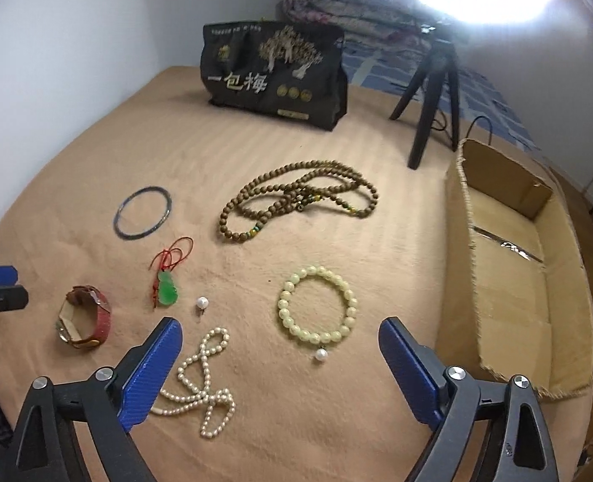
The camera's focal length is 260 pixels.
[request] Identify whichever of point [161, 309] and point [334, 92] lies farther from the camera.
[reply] Point [334, 92], I'd say.
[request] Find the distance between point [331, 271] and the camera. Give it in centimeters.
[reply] Maybe 20.1 cm.
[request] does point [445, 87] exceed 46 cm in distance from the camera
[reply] Yes
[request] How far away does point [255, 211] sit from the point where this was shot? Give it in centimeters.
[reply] 23.6 cm or so.
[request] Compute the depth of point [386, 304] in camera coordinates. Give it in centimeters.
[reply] About 18.9 cm.
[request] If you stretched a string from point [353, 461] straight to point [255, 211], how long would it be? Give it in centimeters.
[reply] Best guess: 22.1 cm.
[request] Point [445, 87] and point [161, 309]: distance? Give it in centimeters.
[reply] The distance is about 87.3 cm.
